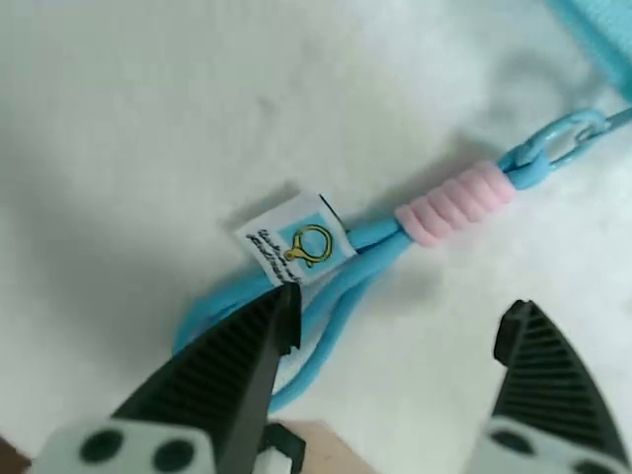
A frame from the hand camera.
How long is the pink bead at (454, 202), measured along its longest visible side?
Somewhere around 0.034 m.
Depth reading at the white tag at (296, 241)?
That's 0.154 m.
Looking at the pink bead at (454, 202), how wide is it?
I'd estimate 0.016 m.
Compute the depth of the pink bead at (454, 202) in camera coordinates.
0.141 m, roughly.
